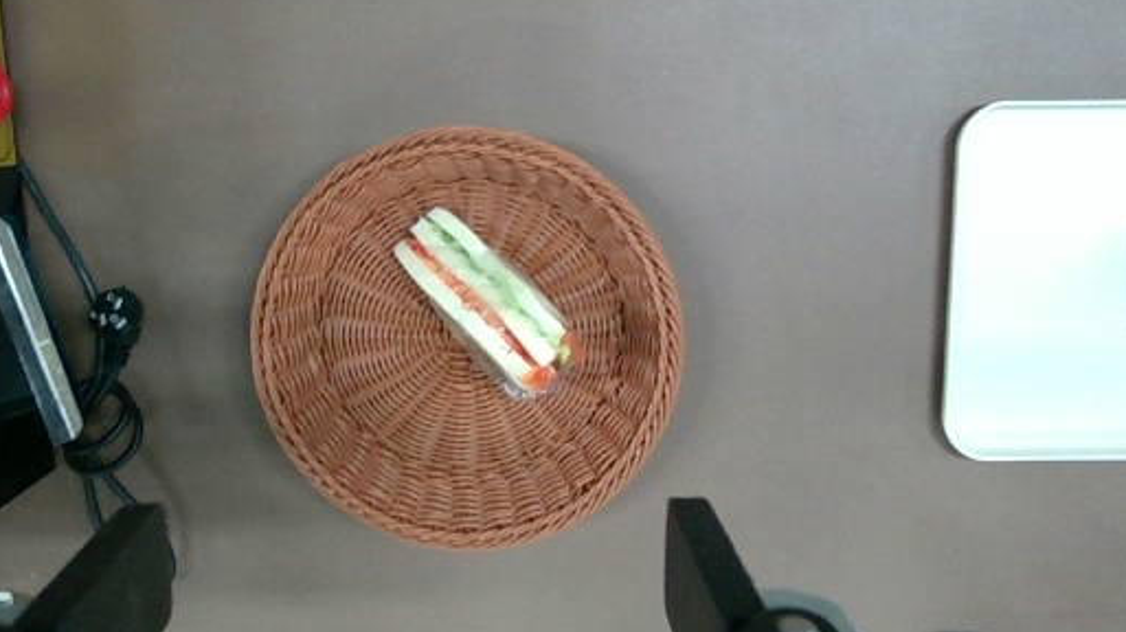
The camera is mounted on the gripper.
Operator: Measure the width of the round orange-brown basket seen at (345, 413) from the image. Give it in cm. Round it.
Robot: 29 centimeters.
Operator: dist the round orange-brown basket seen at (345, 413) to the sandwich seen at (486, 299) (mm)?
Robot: 168 millimeters.
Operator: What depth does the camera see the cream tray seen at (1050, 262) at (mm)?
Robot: 618 millimeters.
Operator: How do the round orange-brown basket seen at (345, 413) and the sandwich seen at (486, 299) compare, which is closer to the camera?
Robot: The sandwich.
